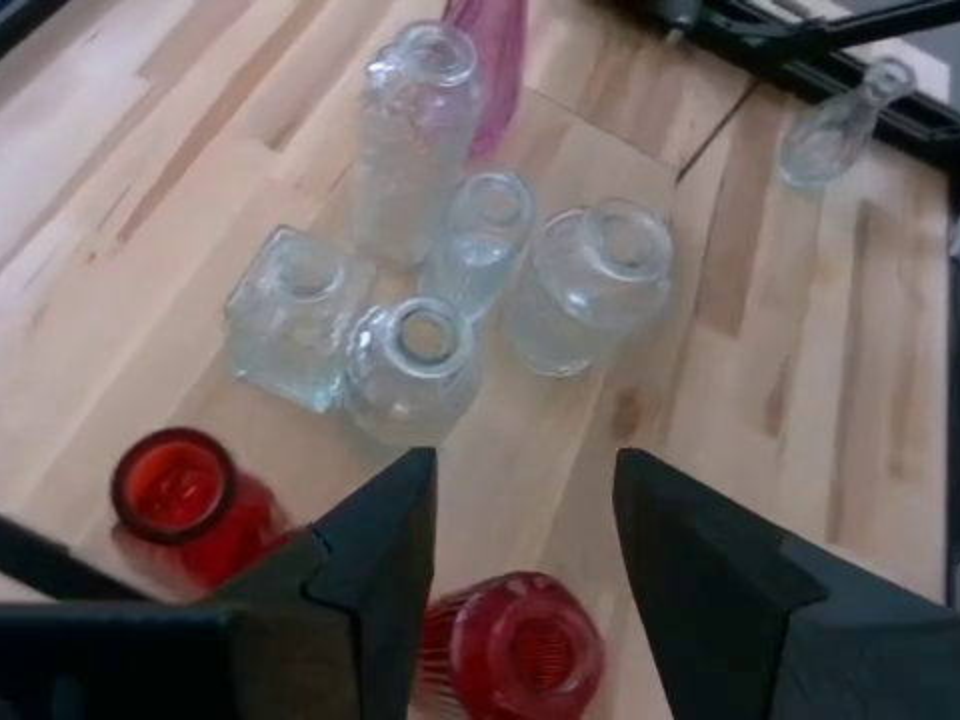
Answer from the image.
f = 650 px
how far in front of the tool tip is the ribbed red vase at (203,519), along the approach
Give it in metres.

0.07 meters.

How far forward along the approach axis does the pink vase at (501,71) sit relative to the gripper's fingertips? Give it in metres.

0.34 meters.

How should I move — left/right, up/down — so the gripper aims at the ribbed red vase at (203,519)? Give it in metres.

0.09 meters left, 0.06 meters down.

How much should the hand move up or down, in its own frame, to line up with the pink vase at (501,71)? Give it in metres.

0.09 meters up.

